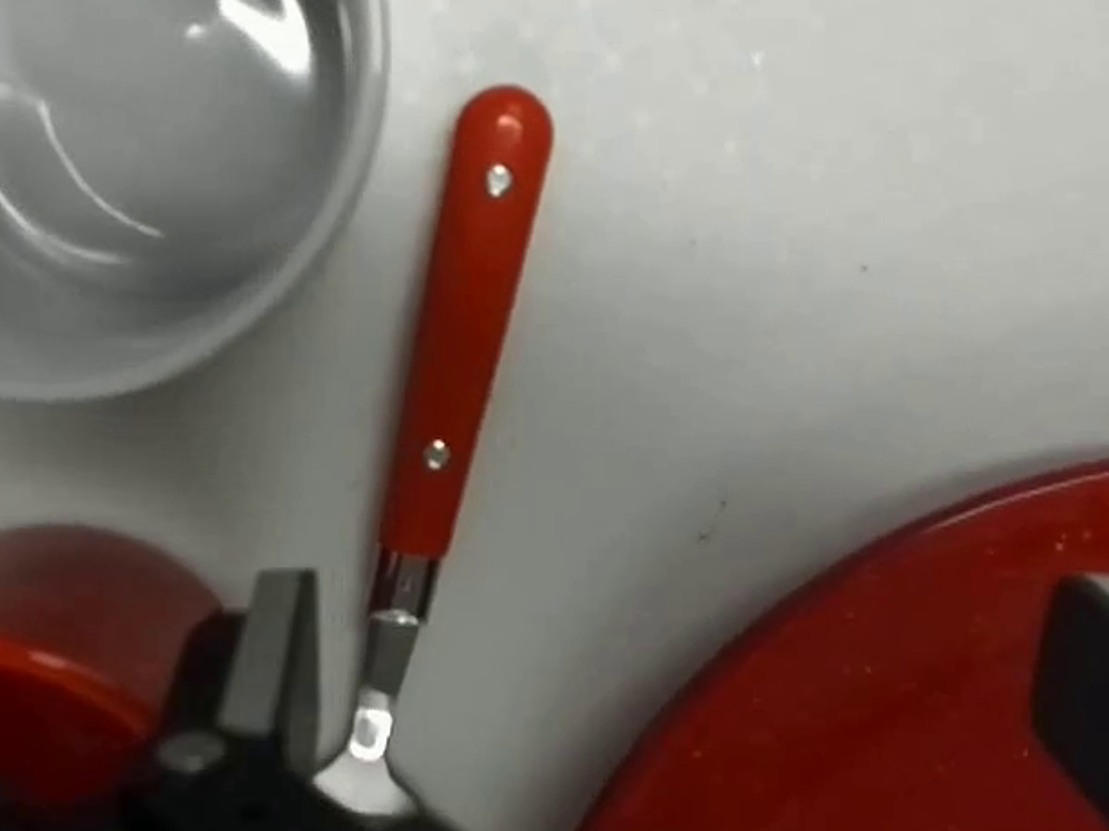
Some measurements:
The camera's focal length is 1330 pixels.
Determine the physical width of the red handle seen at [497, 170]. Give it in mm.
It's about 16 millimetres across.
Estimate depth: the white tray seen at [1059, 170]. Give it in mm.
250 millimetres, roughly.
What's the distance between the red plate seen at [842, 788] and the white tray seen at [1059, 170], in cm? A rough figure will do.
Roughly 13 centimetres.
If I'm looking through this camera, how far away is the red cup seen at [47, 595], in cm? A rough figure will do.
Somewhere near 21 centimetres.
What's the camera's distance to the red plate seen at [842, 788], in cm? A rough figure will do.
The red plate seen at [842, 788] sits about 27 centimetres away.
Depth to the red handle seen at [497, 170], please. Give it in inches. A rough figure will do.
The red handle seen at [497, 170] sits about 9 inches away.
